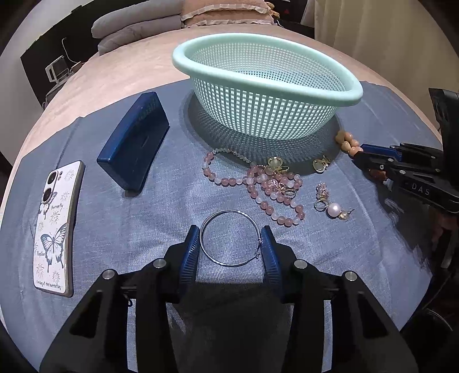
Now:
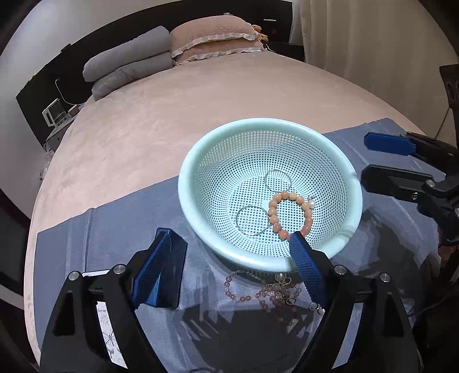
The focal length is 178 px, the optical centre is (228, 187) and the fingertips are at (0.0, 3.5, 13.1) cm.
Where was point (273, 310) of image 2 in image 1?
[265, 200]
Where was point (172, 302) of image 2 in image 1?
[135, 182]
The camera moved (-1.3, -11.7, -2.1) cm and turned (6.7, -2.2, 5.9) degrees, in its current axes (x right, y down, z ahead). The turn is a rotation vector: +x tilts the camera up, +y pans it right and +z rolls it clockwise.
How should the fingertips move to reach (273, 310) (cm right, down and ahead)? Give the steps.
Match in image 1: (265, 200)
Lens distortion: too large to triangulate
Depth by eye ≈ 16.3 cm
Right of the camera ≈ 5.1 cm
Down from the camera ≈ 14.1 cm
From the fingertips = (right, down, depth) - fingertips = (5.1, 14.1, 16.3) - (0.0, 3.5, 13.1) = (5.1, 10.6, 3.2) cm
Is that point where the fingertips would close? no
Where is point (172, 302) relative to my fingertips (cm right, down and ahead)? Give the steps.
Match in image 1: (135, 182)
Lens distortion: too large to triangulate
Depth by eye ≈ 16.8 cm
Right of the camera ≈ -6.6 cm
Down from the camera ≈ 13.5 cm
From the fingertips = (right, down, depth) - fingertips = (-6.6, 13.5, 16.8) - (0.0, 3.5, 13.1) = (-6.6, 10.0, 3.7) cm
Is that point where the fingertips would close? no
